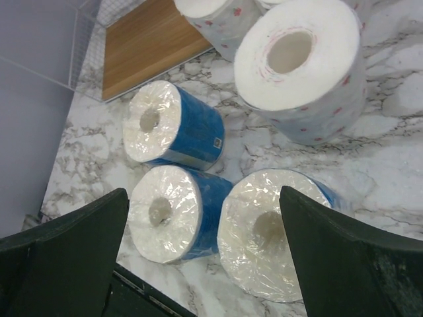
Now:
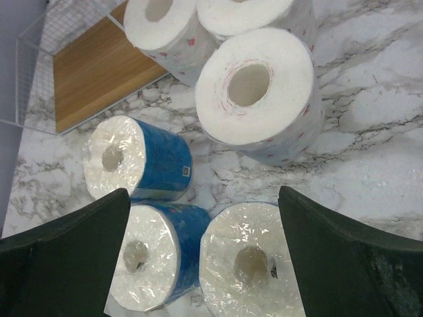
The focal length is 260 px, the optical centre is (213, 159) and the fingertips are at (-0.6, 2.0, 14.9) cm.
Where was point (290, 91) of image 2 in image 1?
[331, 59]
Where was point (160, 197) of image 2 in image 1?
[190, 165]
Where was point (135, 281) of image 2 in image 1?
[157, 234]
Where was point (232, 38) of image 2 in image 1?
[278, 6]
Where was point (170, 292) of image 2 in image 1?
[188, 248]
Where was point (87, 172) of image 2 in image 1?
[125, 132]
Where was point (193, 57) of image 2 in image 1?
[238, 29]
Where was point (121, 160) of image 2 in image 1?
[157, 122]
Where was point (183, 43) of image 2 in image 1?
[229, 13]
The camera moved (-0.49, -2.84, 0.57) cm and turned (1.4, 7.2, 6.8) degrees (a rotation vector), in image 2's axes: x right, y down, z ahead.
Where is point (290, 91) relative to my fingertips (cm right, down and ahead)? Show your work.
In image 1: (331, 59)
Lens distortion: small
With the camera's turn undone = (331, 59) rotated by (-1.4, -7.2, -6.8) degrees = (281, 60)
Shift in y = 60 - 91 = -31 px
Pixels from centre = 60 - 159 = -99 px
Depth = (focal length × move down - pixels from centre × move ahead) / shift = (260 × (-2.84) - (-99) × 0.57) / (-31) = (-738.4 - (-56.43)) / (-31) = -681.97 / (-31) = 22.0 cm
Right of the camera = (x - centre x) × depth / focal length = (290 - 213) × 22.0 / 260 = 6.5 cm
Down from the camera = (y - centre y) × depth / focal length = (91 - 159) × 22.0 / 260 = -5.8 cm
From the fingertips = (right, down, depth) - fingertips = (6.5, -5.8, 22.0) - (-0.6, 2.0, 14.9) = (7.1, -7.8, 7.1) cm
Between the fingers? no
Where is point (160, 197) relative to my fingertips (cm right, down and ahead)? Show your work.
In image 1: (190, 165)
Lens distortion: small
With the camera's turn undone = (190, 165) rotated by (-1.4, -7.2, -6.8) degrees = (158, 176)
Shift in y = 176 - 197 = -21 px
Pixels from centre = 176 - 159 = 17 px
Depth = (focal length × move down - pixels from centre × move ahead) / shift = (260 × (-2.84) - 17 × 0.57) / (-21) = (-738.4 - 9.69) / (-21) = -748.09 / (-21) = 35.6 cm
Right of the camera = (x - centre x) × depth / focal length = (160 - 213) × 35.6 / 260 = -7.3 cm
Down from the camera = (y - centre y) × depth / focal length = (197 - 159) × 35.6 / 260 = 5.2 cm
From the fingertips = (right, down, depth) - fingertips = (-7.3, 5.2, 35.6) - (-0.6, 2.0, 14.9) = (-6.7, 3.2, 20.7) cm
Between the fingers? no
